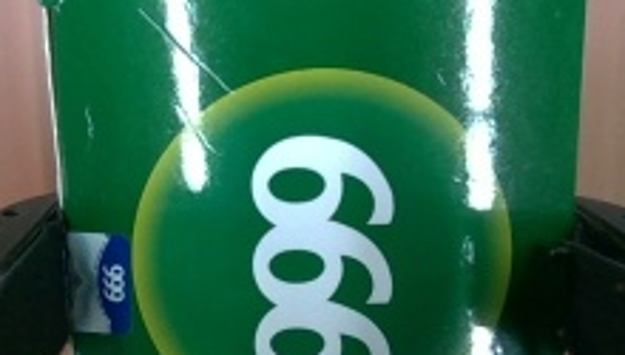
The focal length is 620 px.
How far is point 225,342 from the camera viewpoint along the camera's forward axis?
0.078 m

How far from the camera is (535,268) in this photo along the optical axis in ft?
0.271

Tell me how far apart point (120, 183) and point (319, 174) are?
0.024 metres

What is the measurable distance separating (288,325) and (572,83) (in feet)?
0.151

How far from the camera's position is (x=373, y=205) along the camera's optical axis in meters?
0.077

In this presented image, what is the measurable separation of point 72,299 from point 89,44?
0.033 meters

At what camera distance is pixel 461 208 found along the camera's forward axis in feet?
0.259

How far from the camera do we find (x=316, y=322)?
0.257ft

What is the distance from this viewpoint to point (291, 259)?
7.7 centimetres

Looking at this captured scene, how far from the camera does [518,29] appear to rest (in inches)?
2.98

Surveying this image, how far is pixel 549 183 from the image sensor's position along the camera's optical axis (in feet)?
0.265

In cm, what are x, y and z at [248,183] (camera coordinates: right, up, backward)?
(-0.8, -0.1, -7.5)

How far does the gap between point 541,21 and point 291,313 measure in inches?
1.83

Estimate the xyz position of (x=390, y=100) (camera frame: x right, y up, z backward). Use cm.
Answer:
(0.9, 0.9, -7.5)

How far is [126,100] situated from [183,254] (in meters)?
0.020

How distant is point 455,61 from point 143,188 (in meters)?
0.040

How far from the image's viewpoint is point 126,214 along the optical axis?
0.074 metres

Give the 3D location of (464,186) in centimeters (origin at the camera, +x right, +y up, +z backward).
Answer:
(1.8, -0.1, -7.8)
